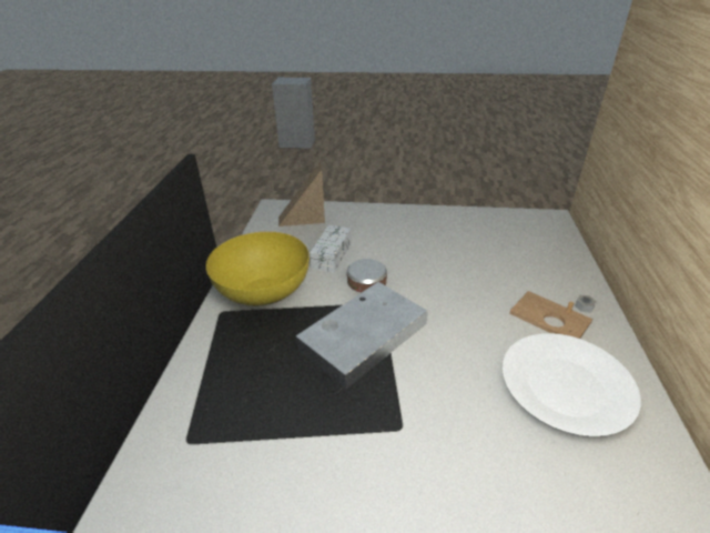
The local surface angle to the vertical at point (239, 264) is 42 degrees.
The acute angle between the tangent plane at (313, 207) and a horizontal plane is 90 degrees.
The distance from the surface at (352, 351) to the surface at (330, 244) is 12 inches.
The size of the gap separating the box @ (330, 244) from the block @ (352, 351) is 5 inches.
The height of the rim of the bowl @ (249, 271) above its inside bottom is 3 inches.
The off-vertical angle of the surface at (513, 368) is 66 degrees.
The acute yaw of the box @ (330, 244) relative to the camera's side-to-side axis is 73 degrees.
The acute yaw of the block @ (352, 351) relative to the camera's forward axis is 46 degrees.
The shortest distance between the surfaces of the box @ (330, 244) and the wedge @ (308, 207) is 3 inches.
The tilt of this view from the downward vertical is 54 degrees.
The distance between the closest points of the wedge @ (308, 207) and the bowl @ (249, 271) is 7 inches.
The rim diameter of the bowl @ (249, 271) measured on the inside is 8 inches.
